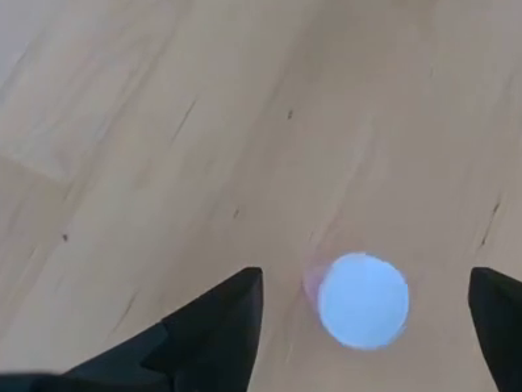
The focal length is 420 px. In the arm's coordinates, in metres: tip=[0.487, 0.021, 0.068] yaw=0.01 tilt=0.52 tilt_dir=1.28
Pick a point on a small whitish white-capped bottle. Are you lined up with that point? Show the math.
Small whitish white-capped bottle: pixel (354, 286)
Going straight down, the gripper lands at: (354, 292)
Error right in the image ≈ 0.000 m
Error up in the image ≈ 0.002 m
Image right, in the arm's axes = (cos(yaw), sin(yaw)) = (cos(0.01), sin(0.01)) = (1.000, 0.010)
Image up, in the arm's axes = (-sin(yaw), cos(yaw)) = (-0.010, 1.000)
Move = error right × image right + error up × image up = 0.000 × (1.000, 0.010) + 0.002 × (-0.010, 1.000) = (0.000, 0.002) m
Target = tip + move = (0.487, 0.021) + (0.000, 0.002) = (0.487, 0.023) m
Distance to move = √(0.000² + 0.002²) = 0.002 m
Lined up (within 0.02 m)? 0.002 < 0.02, so yes
